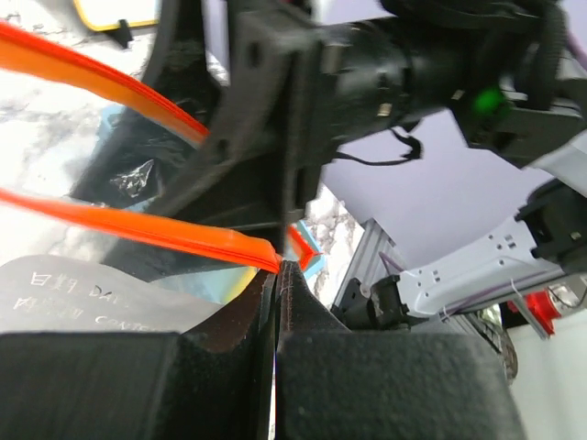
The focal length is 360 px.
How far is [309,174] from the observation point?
0.154m

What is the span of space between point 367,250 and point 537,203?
0.425 metres

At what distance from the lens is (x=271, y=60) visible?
0.337 ft

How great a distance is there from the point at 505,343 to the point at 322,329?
1.300 m

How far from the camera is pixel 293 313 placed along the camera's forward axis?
8.9 centimetres

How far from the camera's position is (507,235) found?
415 mm

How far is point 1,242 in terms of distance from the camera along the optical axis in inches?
13.78

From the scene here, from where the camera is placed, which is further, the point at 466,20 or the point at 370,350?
the point at 466,20

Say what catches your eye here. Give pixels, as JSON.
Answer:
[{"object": "orange strip", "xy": [138, 229]}]

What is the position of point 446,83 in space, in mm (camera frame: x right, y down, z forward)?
(76, -72, 183)

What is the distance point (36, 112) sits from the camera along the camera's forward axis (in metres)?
0.433

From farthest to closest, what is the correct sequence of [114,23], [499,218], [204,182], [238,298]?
[499,218] > [114,23] > [204,182] > [238,298]

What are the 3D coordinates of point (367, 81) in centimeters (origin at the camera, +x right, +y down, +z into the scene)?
(3.0, -6.1, 15.3)

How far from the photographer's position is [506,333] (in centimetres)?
121.0

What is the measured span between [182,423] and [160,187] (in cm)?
16.5

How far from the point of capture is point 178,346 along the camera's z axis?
3.3cm

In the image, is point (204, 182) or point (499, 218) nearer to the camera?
point (204, 182)

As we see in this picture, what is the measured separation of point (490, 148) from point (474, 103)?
2.7cm
